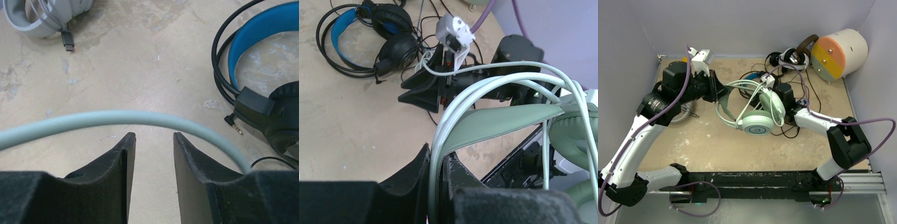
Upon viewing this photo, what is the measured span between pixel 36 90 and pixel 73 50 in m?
0.102

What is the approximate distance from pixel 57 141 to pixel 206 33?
0.960 feet

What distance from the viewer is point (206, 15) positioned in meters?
0.318

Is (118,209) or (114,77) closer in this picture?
(118,209)

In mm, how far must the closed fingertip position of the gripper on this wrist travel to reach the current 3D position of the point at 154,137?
138

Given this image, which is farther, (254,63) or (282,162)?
(254,63)

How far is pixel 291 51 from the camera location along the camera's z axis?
0.855 feet

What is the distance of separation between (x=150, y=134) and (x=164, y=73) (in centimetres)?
9.7

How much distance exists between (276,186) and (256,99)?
186mm

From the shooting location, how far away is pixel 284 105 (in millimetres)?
174

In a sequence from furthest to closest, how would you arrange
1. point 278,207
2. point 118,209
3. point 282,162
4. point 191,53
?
1. point 191,53
2. point 282,162
3. point 118,209
4. point 278,207

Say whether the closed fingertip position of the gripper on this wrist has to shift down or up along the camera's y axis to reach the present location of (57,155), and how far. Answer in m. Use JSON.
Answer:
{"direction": "down", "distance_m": 0.052}

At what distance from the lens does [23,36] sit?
0.446 meters

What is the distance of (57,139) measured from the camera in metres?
0.337

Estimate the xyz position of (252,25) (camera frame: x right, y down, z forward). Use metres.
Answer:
(0.127, -0.106, 0.245)

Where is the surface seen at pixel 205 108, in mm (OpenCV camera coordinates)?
(76, -5, 275)

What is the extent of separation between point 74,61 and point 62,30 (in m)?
0.068

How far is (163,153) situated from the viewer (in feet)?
0.903

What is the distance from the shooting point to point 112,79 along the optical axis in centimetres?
33.7

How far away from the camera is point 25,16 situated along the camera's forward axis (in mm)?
417

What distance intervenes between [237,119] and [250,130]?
0.070ft

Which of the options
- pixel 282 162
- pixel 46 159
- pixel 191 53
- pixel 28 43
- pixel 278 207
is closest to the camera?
pixel 278 207

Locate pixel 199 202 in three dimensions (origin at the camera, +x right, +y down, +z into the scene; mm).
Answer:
(15, 27, 60)

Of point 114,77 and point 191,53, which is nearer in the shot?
point 191,53

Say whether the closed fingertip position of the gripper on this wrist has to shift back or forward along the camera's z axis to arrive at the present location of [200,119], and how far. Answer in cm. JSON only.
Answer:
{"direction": "forward", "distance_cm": 12.3}

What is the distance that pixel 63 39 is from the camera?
38.1 centimetres

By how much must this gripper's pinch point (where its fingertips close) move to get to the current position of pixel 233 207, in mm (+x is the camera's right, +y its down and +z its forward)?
(15, 3, -107)
